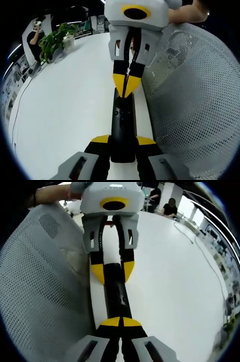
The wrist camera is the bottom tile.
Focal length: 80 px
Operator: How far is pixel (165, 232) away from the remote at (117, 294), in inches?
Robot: The distance is about 16.7 in.
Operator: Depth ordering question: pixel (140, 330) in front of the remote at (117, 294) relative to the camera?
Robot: Yes
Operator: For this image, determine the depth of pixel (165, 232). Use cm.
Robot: 32.7 cm.
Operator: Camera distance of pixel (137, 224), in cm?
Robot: Pixel (137, 224) sits about 10.4 cm away.
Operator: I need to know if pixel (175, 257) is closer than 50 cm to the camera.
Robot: Yes
